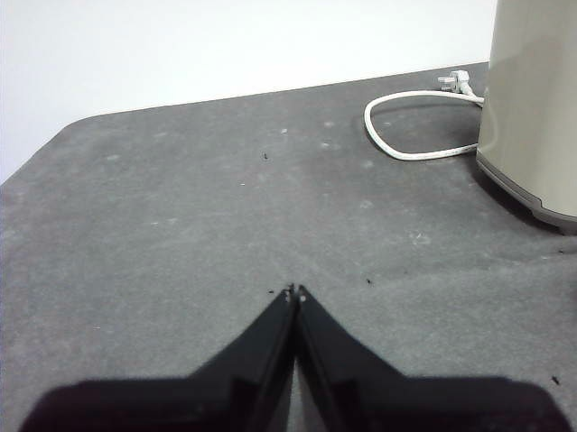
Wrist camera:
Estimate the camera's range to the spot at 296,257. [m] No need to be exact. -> 0.34 m.
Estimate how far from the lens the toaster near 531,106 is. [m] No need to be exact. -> 0.30 m.
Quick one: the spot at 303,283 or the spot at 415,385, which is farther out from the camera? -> The spot at 303,283.
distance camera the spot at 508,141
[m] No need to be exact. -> 0.34 m.
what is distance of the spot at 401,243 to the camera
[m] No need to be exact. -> 0.34 m.
